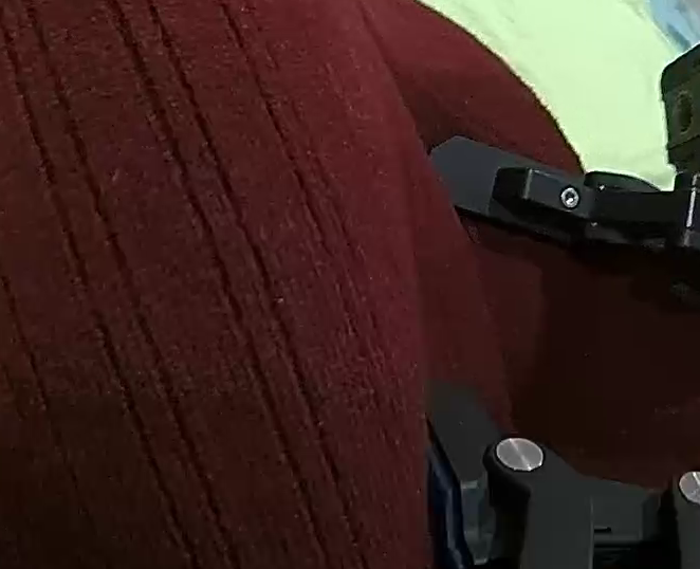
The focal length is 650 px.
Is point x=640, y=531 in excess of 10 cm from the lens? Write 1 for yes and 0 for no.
0

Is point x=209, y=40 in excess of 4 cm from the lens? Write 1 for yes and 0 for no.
1

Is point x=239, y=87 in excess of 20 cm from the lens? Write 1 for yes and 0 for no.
0

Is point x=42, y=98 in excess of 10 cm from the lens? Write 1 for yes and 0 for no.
0

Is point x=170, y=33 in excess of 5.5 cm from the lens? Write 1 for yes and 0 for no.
1

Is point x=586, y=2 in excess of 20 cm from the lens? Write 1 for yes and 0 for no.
1

